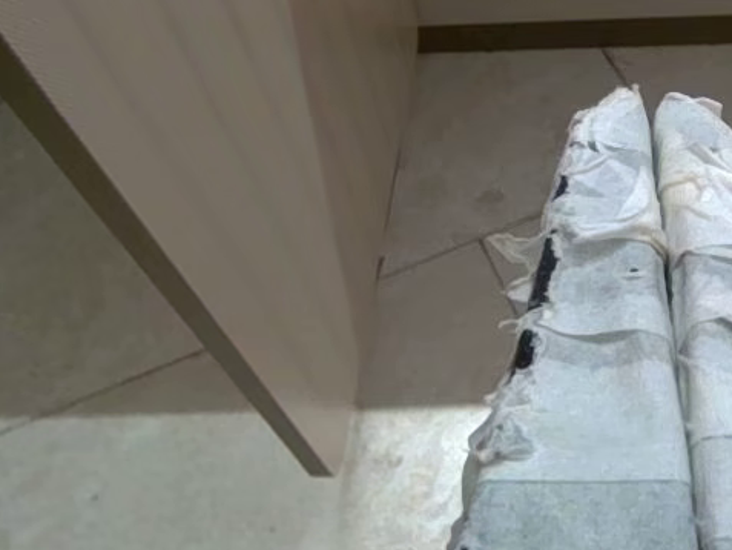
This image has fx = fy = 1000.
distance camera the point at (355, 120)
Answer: 700 mm
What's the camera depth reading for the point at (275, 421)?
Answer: 590 mm
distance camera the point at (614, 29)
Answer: 906 mm
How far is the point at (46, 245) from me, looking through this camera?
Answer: 927 mm
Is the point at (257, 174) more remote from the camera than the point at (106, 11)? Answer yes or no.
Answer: yes
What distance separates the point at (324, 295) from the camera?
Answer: 641 mm
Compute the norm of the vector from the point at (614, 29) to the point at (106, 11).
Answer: 648 mm
